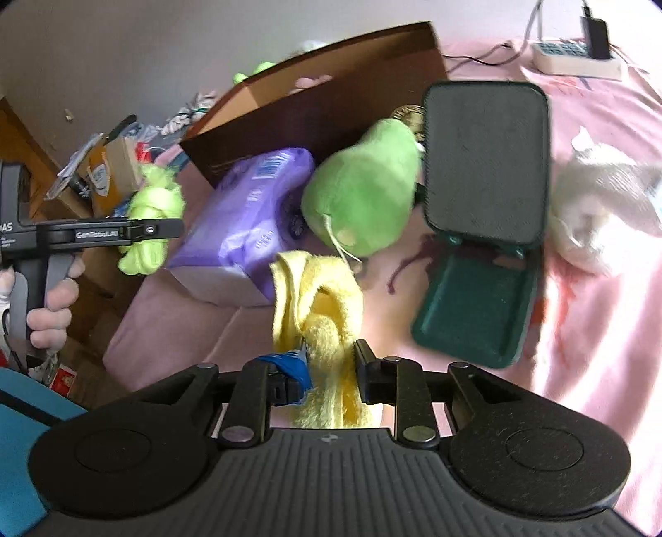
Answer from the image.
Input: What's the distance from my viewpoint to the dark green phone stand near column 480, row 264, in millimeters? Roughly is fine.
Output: 195 millimetres
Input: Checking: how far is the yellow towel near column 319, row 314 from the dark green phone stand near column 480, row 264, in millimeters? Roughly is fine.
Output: 126 millimetres
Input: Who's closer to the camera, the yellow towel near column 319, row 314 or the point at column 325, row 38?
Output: The yellow towel near column 319, row 314
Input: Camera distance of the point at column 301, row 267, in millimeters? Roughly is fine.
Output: 140 millimetres
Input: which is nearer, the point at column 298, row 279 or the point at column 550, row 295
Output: The point at column 298, row 279
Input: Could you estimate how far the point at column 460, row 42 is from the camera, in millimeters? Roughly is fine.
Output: 497 millimetres
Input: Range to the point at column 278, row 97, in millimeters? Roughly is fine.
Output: 462 millimetres
